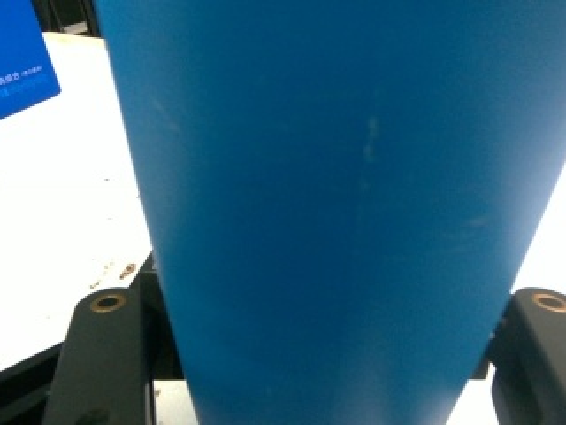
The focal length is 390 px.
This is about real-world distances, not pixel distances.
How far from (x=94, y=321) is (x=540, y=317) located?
81 mm

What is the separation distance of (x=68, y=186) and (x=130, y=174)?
0.038 metres

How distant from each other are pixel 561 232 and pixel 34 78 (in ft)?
1.318

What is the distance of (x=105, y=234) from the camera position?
0.201 meters

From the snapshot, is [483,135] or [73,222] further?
[73,222]

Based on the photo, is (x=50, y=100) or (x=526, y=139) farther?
(x=50, y=100)

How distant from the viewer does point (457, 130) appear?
0.038 meters

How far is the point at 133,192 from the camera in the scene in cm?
23.1

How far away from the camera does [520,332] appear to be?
70 millimetres

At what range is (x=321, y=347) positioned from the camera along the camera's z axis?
55mm

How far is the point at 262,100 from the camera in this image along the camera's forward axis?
0.037m

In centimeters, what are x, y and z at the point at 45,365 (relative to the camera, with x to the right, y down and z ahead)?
(-4.3, 2.8, 6.8)

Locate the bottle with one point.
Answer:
(354, 202)

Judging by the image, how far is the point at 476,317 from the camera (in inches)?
2.31

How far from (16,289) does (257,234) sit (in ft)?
0.580

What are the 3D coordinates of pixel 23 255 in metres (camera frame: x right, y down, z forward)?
(-0.131, 0.022, 0.189)

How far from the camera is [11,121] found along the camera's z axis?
1.012 ft

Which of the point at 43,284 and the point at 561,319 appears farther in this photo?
the point at 43,284
